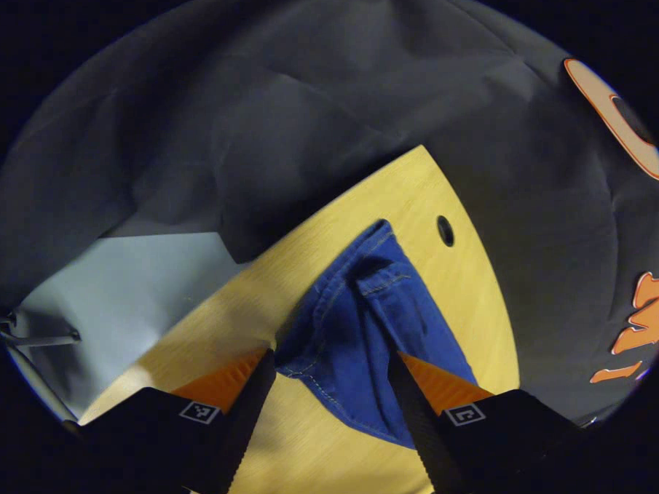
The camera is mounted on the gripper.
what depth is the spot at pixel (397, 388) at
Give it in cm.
11.8

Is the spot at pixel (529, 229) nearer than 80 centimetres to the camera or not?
yep

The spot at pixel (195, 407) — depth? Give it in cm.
6.1

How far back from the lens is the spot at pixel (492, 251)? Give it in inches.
19.0

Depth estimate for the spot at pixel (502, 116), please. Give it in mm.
276

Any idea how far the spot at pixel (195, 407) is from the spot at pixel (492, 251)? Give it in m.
0.631

